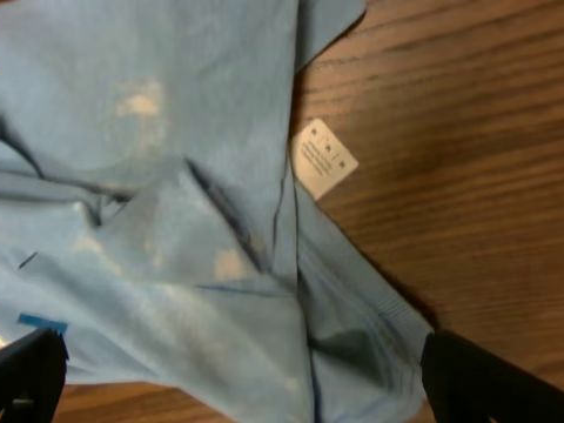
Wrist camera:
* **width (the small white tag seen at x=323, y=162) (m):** 0.023
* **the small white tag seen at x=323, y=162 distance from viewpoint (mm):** 159
